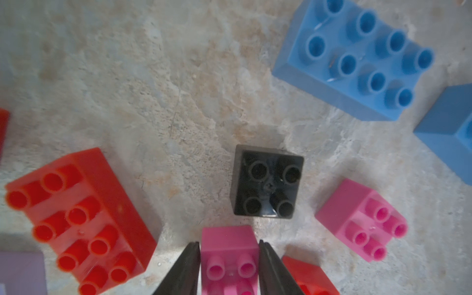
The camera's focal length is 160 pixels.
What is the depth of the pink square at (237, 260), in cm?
7.9
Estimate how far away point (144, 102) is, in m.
0.079
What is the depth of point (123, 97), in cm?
7.8
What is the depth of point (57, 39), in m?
0.071
